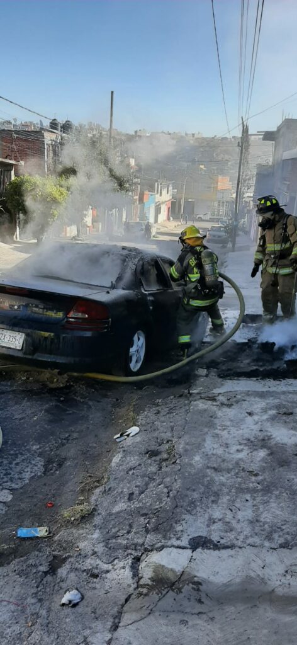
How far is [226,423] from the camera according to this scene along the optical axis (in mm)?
3703

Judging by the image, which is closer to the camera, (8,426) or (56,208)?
(8,426)

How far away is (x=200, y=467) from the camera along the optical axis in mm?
3096

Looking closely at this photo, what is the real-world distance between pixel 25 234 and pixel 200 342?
20.5 meters

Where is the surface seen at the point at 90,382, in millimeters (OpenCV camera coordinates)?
(-563, 581, 4676)

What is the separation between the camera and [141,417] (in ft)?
13.0

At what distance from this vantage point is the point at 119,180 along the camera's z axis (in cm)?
2406

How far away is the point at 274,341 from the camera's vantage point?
6.05m

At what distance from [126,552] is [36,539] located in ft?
1.65

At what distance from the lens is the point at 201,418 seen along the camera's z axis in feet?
12.4

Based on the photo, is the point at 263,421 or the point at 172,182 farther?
the point at 172,182

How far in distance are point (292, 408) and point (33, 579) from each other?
2450mm

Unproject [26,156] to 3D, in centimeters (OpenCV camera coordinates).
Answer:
(-715, -974, 2841)

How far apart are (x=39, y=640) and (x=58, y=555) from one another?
501 millimetres

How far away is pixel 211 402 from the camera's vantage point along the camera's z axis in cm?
411

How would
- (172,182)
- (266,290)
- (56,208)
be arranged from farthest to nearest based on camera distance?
(172,182)
(56,208)
(266,290)

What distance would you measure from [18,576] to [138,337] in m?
2.77

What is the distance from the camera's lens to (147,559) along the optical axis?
7.72ft

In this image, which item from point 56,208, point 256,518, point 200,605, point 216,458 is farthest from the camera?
point 56,208

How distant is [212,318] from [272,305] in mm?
1082

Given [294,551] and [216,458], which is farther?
[216,458]

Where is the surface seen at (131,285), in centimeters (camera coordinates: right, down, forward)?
(-17, -36, 477)

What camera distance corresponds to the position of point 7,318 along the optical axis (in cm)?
419
